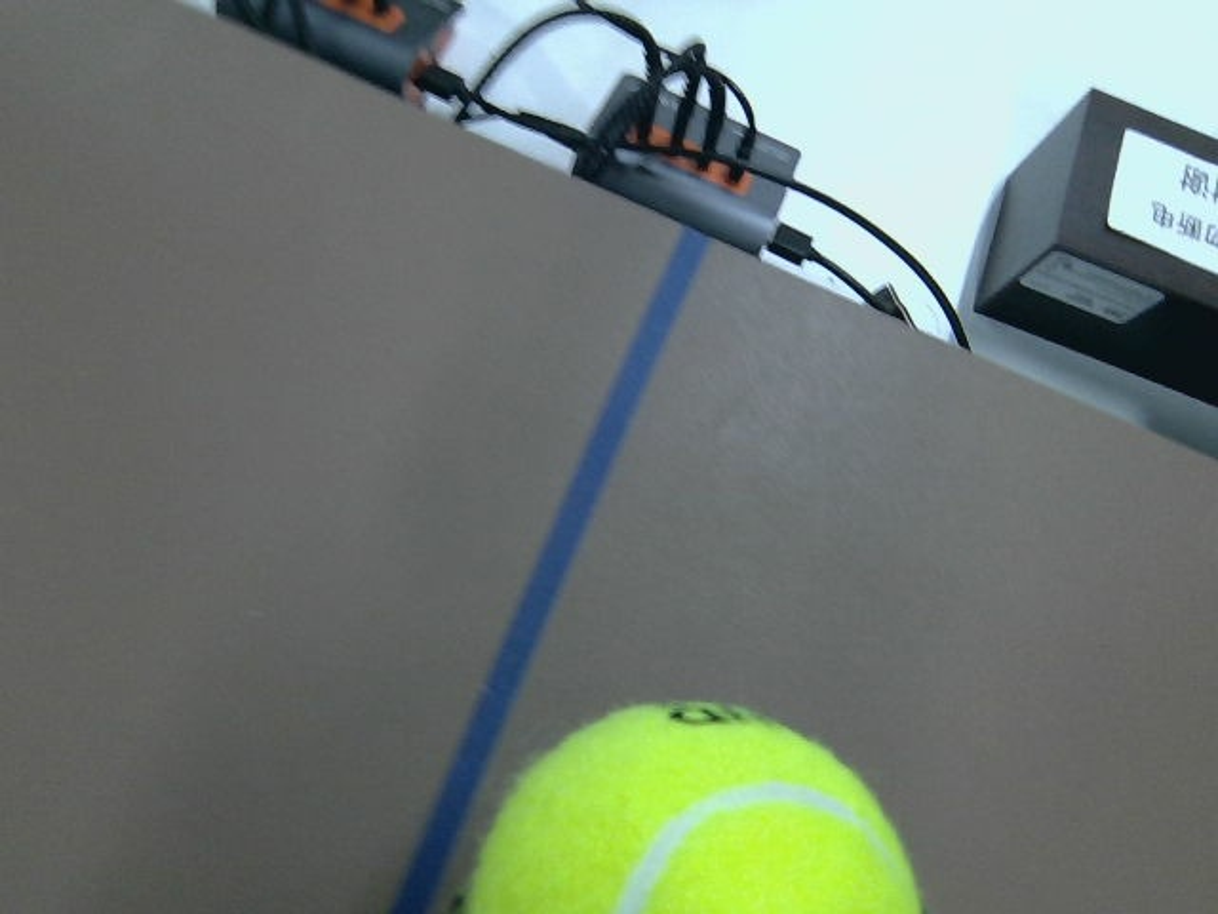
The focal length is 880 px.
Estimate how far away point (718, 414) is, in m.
0.291
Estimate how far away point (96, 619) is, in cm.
26.0
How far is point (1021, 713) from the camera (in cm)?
27.8
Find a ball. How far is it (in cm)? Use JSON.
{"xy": [687, 808], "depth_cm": 13.3}
